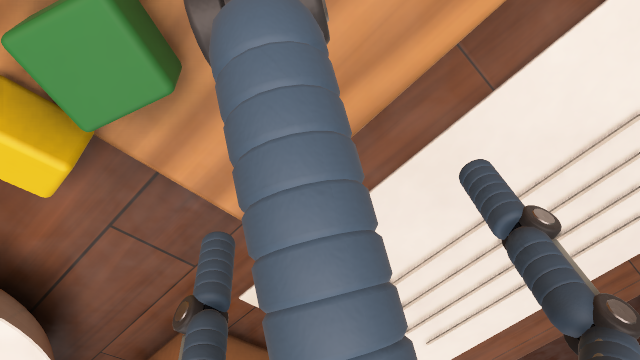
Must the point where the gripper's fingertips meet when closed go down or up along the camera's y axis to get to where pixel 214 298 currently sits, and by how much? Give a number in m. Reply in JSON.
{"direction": "down", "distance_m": 0.062}

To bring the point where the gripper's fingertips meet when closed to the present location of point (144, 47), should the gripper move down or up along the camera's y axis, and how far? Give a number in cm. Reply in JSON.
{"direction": "up", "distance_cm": 6.5}

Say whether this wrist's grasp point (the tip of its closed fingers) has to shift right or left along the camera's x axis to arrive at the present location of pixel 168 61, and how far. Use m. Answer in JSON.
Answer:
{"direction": "left", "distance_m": 0.102}

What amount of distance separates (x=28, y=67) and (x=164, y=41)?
0.080 metres

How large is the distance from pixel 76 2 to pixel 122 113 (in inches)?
2.71

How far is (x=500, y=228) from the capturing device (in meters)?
0.162

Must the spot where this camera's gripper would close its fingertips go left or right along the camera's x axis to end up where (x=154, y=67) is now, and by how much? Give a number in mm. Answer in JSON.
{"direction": "left", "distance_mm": 104}

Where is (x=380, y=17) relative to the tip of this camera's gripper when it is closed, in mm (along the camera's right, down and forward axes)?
(41, -102, 124)

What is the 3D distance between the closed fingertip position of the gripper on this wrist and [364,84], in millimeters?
168

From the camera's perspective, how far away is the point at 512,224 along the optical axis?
0.162 meters

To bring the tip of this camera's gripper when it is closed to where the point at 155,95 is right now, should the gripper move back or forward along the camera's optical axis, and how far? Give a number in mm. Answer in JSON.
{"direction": "forward", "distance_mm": 91}

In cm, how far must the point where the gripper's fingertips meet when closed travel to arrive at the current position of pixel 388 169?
24.8

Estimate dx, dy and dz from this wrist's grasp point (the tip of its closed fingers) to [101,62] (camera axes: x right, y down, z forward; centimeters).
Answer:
(-13.3, -5.6, 7.5)

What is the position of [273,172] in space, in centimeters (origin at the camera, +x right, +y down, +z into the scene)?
(-0.5, -0.1, 4.5)

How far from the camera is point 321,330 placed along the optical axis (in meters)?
0.041

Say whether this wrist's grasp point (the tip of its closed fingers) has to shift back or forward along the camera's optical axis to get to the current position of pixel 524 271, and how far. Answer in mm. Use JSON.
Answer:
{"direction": "back", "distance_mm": 30}

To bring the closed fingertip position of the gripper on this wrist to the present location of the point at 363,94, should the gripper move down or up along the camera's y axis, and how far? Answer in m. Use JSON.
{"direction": "up", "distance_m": 0.054}

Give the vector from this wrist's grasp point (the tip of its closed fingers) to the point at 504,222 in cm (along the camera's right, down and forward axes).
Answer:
(6.9, 3.1, -1.5)

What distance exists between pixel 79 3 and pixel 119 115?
7.0 cm

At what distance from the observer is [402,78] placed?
1.083 feet
